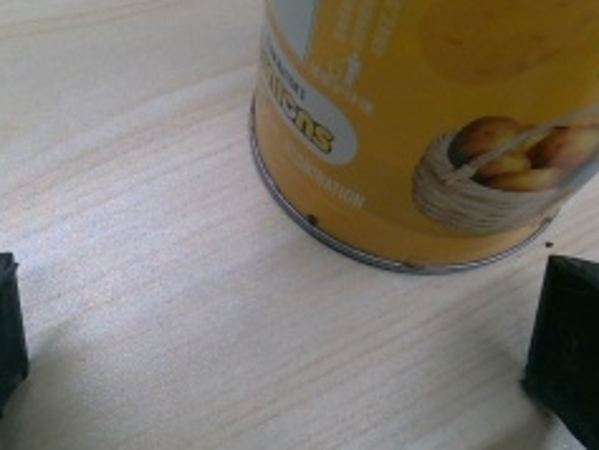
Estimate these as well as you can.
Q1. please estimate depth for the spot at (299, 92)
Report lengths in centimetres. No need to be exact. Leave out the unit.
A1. 9

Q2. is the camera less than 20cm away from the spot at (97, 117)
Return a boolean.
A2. True

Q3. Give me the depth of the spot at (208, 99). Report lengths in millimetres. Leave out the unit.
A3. 131

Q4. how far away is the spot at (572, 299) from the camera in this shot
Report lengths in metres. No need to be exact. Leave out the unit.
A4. 0.09

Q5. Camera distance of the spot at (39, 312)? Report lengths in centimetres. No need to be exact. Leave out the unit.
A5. 10

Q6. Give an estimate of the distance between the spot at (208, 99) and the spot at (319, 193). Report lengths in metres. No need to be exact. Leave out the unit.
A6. 0.04

